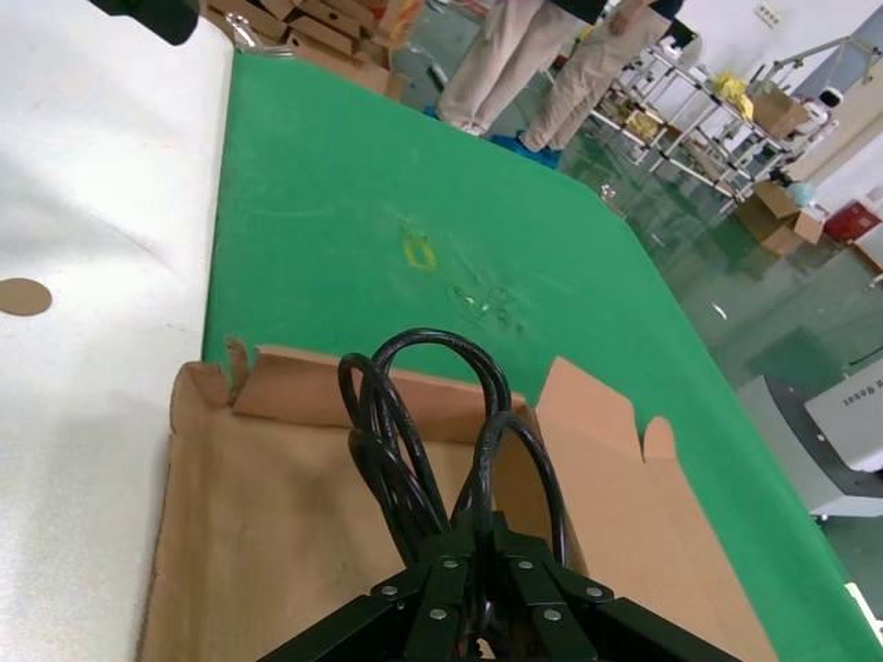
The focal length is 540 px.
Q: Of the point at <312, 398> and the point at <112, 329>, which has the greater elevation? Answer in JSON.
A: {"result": "point at <312, 398>"}
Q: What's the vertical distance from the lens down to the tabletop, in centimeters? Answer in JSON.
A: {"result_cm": 28.0}
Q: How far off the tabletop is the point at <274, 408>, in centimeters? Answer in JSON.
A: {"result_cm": 2.2}
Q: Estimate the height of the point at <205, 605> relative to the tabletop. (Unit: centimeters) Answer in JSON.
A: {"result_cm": 1.8}
